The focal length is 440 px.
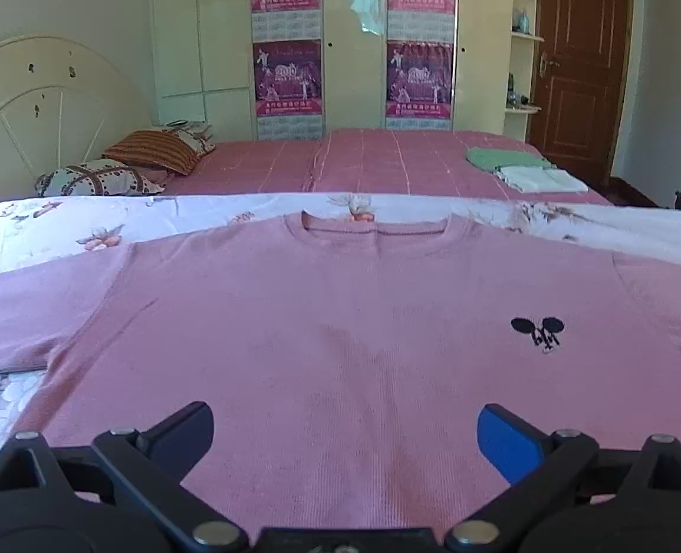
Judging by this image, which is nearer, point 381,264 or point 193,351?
point 193,351

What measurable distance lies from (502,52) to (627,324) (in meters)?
2.444

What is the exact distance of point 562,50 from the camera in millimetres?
2541

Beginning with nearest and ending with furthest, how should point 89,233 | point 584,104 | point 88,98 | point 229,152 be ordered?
point 89,233 → point 88,98 → point 229,152 → point 584,104

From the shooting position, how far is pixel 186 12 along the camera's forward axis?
2.062 meters

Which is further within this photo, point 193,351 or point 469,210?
point 469,210

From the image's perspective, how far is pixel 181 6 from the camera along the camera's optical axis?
203.8 centimetres

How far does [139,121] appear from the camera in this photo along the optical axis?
2.032 m

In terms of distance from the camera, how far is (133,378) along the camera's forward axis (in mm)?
274

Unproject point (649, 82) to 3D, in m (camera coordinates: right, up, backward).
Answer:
(2.251, 1.481, -2.418)

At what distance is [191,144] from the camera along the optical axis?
177.3 cm

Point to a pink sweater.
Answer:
[336, 329]

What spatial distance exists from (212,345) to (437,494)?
0.613ft

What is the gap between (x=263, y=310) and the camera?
1.118 feet

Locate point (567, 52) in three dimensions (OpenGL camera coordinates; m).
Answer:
(1.597, 1.627, -2.546)

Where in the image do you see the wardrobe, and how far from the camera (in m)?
(354, 16), 2.134 m

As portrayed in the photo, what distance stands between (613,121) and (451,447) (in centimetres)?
354.3

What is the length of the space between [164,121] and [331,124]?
100.3 cm

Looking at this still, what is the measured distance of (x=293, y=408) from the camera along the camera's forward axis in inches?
10.02
